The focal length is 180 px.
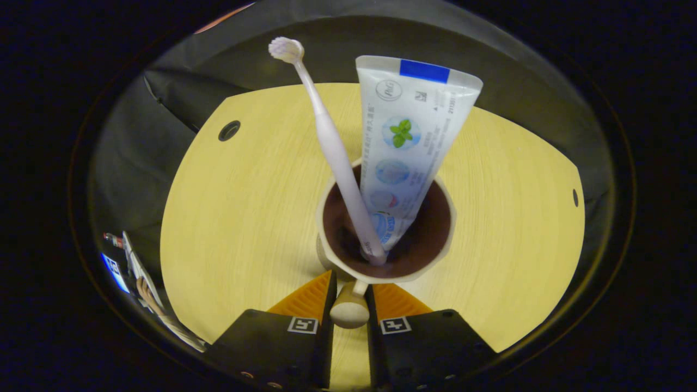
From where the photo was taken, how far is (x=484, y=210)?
187 millimetres

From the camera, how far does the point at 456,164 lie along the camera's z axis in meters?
0.215

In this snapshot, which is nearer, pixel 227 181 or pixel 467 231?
pixel 467 231

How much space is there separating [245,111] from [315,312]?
0.415 metres

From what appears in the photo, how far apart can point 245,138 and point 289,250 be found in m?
0.234

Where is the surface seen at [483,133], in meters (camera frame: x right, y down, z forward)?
(0.250, -0.143, 0.235)

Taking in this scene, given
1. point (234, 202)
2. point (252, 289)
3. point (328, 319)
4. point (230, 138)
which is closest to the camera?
point (328, 319)

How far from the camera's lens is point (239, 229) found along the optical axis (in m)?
0.198

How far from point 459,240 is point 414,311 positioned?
5.61 inches

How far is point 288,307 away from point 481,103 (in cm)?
50.9

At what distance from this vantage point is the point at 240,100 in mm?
313

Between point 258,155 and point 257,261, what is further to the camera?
point 258,155

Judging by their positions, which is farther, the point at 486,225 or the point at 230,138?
the point at 230,138

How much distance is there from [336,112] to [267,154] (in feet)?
0.442

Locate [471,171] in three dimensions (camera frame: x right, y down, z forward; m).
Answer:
(0.178, -0.048, 0.210)

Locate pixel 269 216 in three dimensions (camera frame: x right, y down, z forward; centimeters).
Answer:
(-9.9, 2.3, 20.1)

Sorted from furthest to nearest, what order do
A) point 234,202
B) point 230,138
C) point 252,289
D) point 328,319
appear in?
point 230,138
point 234,202
point 252,289
point 328,319

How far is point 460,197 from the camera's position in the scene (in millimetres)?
197

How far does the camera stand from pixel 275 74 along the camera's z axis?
298 millimetres

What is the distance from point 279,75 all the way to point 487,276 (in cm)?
59.9

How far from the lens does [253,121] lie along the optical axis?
0.271 meters

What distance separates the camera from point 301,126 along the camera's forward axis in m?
0.254

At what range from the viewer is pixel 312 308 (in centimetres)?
8.2
